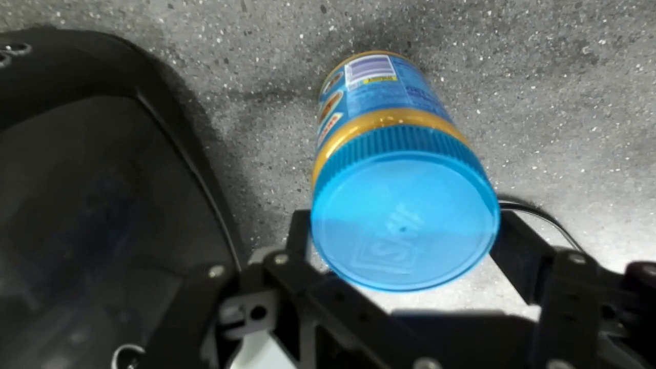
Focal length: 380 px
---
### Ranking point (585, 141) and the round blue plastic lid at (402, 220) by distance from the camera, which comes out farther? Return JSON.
{"value": "point (585, 141)"}

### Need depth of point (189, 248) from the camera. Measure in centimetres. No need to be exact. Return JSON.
{"value_cm": 24}

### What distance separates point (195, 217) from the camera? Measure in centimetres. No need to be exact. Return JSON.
{"value_cm": 24}

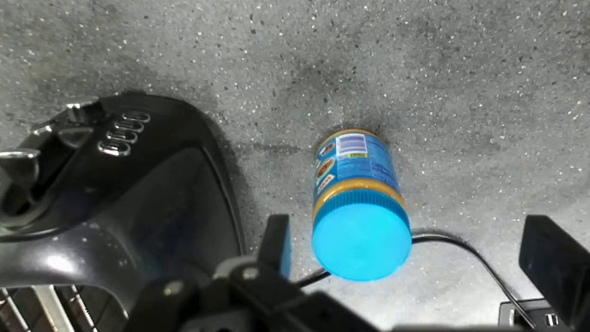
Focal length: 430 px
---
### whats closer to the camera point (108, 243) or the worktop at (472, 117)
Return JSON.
{"value": "point (108, 243)"}

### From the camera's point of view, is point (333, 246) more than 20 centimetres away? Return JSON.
{"value": true}

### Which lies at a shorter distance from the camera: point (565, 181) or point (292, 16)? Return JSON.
{"value": "point (292, 16)"}

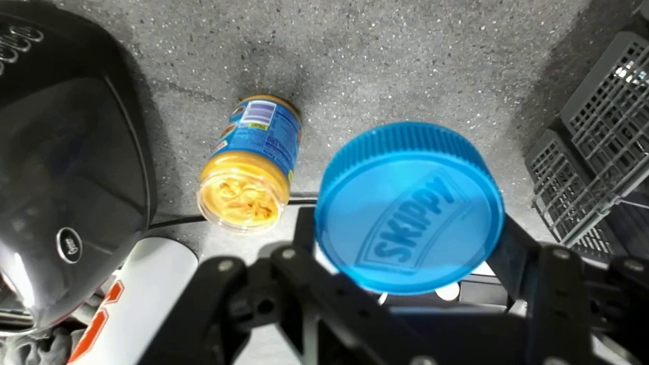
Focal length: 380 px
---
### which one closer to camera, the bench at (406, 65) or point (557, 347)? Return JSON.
{"value": "point (557, 347)"}

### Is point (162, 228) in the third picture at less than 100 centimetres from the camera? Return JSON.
{"value": true}

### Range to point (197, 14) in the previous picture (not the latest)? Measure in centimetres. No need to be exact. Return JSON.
{"value_cm": 36}

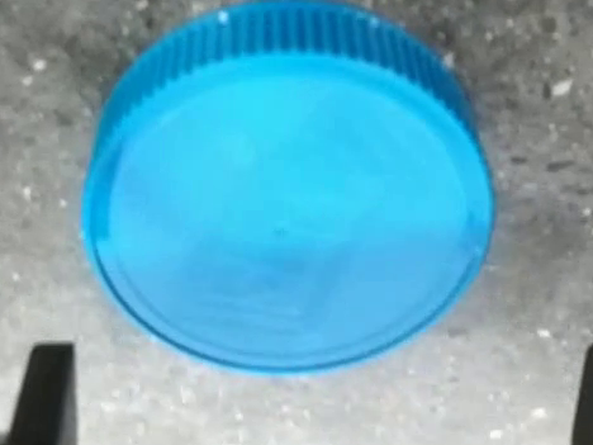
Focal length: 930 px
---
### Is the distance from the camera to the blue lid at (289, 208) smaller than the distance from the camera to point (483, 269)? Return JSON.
{"value": true}

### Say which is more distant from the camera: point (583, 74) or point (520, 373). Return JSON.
{"value": "point (520, 373)"}

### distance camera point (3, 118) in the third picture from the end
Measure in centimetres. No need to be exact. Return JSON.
{"value_cm": 42}

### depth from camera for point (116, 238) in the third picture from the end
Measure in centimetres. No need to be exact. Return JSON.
{"value_cm": 28}

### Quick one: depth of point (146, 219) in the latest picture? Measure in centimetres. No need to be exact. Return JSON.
{"value_cm": 15}

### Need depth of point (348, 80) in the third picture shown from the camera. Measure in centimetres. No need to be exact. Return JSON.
{"value_cm": 35}

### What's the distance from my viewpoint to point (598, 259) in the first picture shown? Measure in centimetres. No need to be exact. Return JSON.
{"value_cm": 34}

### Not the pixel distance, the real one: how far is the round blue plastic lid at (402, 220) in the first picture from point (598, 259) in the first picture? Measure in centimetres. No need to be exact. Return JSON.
{"value_cm": 29}

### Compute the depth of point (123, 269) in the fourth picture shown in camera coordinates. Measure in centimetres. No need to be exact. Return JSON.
{"value_cm": 15}

